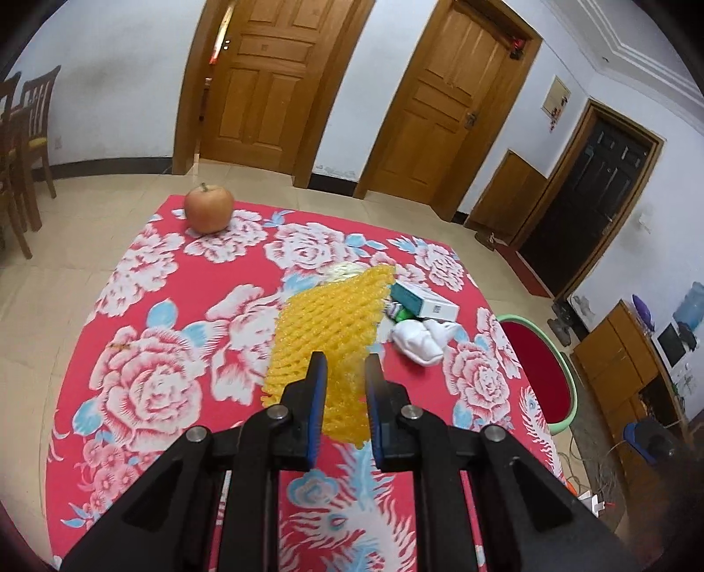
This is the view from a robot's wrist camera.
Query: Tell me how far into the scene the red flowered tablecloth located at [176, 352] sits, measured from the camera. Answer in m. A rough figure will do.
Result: 0.20 m from the camera.
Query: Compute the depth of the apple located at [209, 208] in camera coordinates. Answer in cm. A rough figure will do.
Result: It's 29 cm away.
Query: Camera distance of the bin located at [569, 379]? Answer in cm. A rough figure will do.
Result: 38 cm.
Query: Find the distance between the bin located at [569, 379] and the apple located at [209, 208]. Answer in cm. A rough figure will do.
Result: About 67 cm.
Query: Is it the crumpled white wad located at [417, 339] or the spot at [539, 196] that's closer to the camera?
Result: I'd say the crumpled white wad located at [417, 339].
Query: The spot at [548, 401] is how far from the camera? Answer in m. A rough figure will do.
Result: About 0.40 m.
